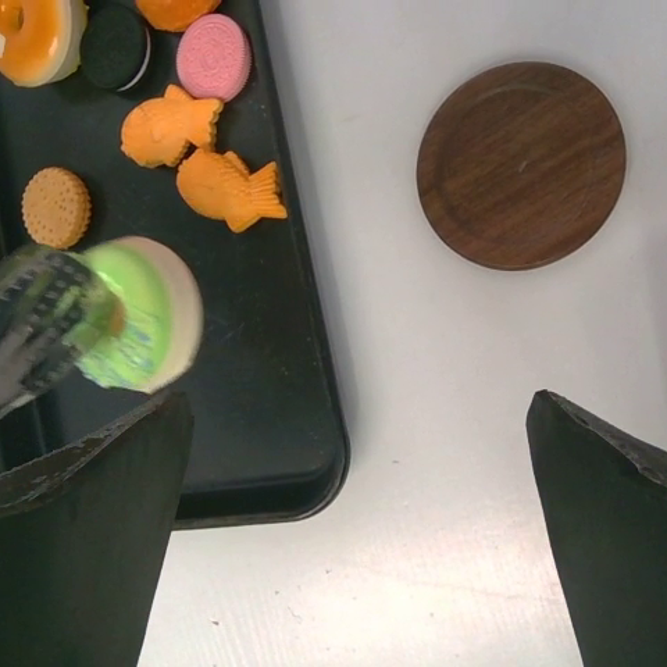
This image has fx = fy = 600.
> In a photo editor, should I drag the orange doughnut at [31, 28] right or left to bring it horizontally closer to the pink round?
Right.
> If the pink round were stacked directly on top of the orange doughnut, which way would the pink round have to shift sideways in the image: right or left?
Left.
